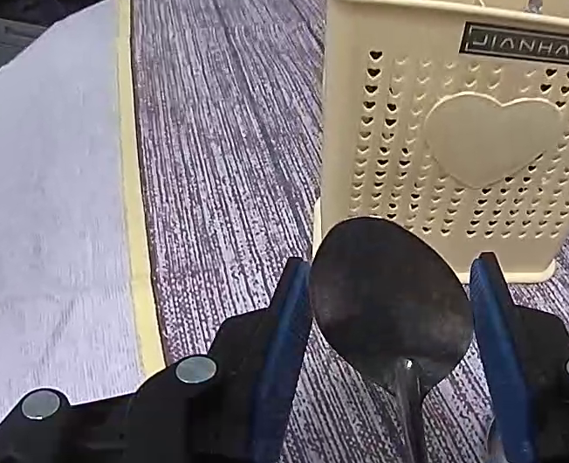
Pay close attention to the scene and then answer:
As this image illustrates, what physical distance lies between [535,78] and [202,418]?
0.164 m

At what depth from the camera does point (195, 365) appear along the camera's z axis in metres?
0.088

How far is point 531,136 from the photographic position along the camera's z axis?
0.639 feet

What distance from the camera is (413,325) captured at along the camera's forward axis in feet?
0.386

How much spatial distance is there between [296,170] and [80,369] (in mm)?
174

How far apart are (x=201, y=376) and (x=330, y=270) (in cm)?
4.8

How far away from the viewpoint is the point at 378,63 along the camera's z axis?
0.176m

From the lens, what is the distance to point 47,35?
43.8 centimetres

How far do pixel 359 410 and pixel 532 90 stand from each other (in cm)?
15.2

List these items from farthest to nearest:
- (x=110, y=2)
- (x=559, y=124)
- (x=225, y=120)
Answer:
(x=110, y=2) → (x=225, y=120) → (x=559, y=124)

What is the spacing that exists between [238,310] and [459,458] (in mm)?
123

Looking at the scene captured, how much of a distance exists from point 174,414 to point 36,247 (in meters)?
0.241

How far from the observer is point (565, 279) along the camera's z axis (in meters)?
0.269

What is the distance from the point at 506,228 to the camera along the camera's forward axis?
0.241 metres

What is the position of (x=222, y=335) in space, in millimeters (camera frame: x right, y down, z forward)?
(-12, 19, 99)

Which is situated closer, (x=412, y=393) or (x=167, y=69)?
(x=412, y=393)

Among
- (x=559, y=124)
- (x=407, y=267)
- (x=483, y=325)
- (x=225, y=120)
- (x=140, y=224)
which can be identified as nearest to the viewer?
(x=483, y=325)

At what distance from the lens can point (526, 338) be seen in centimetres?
8.5

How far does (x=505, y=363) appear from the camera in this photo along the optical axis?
84 millimetres

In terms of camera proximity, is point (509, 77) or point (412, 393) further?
point (509, 77)

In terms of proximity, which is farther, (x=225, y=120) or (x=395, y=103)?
(x=225, y=120)

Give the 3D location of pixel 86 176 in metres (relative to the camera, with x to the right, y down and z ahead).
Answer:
(-0.126, -0.030, 0.322)

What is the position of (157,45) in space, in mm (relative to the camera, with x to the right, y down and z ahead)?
(-110, -149, 420)
